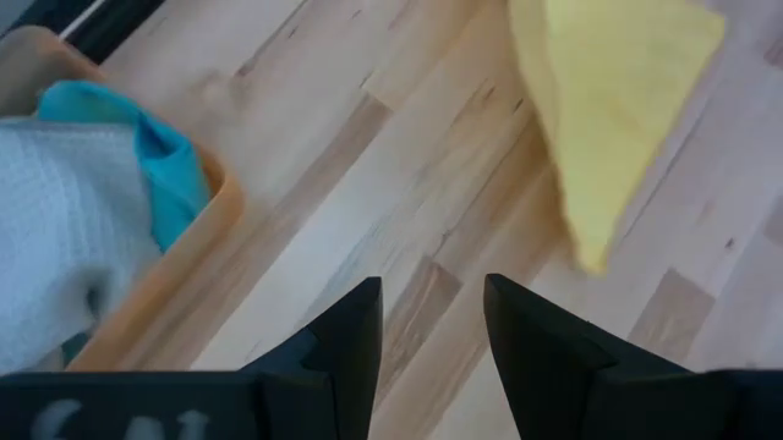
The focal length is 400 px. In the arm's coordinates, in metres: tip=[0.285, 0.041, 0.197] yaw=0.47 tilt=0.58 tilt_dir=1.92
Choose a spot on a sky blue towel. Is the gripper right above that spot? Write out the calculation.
Sky blue towel: at (164, 159)
Going straight down, the gripper lands at: (388, 309)
Error right in the image ≈ -0.147 m
Error up in the image ≈ 0.090 m
Image right, in the arm's axes = (cos(yaw), sin(yaw)) = (cos(0.47), sin(0.47)) = (0.892, 0.453)
Image up, in the arm's axes = (-sin(yaw), cos(yaw)) = (-0.453, 0.892)
Move = error right × image right + error up × image up = -0.147 × (0.892, 0.453) + 0.090 × (-0.453, 0.892) = (-0.172, 0.014) m
Target = tip + move = (0.285, 0.041) + (-0.172, 0.014) = (0.113, 0.055) m
Length of the move = √((-0.172)² + 0.014²) = 0.173 m
Lined up (within 0.02 m)? 0.173 ≥ 0.02, so no
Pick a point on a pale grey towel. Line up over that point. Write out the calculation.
Pale grey towel: at (54, 232)
Going straight down, the gripper lands at: (388, 309)
Error right in the image ≈ -0.201 m
Error up in the image ≈ 0.041 m
Image right, in the arm's axes = (cos(yaw), sin(yaw)) = (cos(0.47), sin(0.47)) = (0.892, 0.453)
Image up, in the arm's axes = (-sin(yaw), cos(yaw)) = (-0.453, 0.892)
Move = error right × image right + error up × image up = -0.201 × (0.892, 0.453) + 0.041 × (-0.453, 0.892) = (-0.198, -0.054) m
Target = tip + move = (0.285, 0.041) + (-0.198, -0.054) = (0.087, -0.013) m
Length of the move = √((-0.198)² + (-0.054)²) = 0.205 m
Lined up to begin with (within 0.02 m)? 0.205 ≥ 0.02, so no
